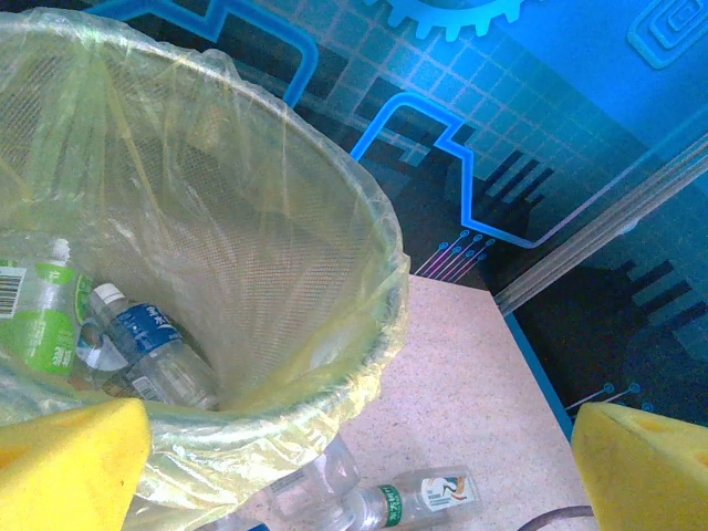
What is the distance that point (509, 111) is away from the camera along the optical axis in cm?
57.5

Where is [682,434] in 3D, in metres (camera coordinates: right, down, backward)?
(0.056, 0.029, -0.073)

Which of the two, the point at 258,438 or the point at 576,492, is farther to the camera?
the point at 576,492

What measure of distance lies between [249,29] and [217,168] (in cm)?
16.5

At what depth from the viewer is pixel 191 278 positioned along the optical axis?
41.9 centimetres

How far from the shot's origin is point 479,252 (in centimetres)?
82.6

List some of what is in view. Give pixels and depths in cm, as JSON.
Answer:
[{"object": "green-labelled bottle", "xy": [33, 321], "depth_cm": 27.8}, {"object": "blue-labelled bottle", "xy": [145, 333], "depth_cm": 38.6}, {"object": "green label", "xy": [393, 506], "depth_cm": 43.5}]

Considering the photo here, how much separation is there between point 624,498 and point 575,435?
17mm

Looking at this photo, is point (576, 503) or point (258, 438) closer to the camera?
point (258, 438)

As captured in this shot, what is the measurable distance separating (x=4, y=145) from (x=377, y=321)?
243 mm

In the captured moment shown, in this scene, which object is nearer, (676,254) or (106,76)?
(106,76)

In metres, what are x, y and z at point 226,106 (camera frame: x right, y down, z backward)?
(-0.095, -0.118, -0.319)

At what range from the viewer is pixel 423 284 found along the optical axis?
0.82 meters

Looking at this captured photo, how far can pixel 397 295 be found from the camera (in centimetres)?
25.6

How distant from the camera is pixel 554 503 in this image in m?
0.64

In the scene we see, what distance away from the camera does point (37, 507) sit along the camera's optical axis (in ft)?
0.21

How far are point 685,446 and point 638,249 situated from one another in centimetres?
85.6

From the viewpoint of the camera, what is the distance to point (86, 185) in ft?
1.08
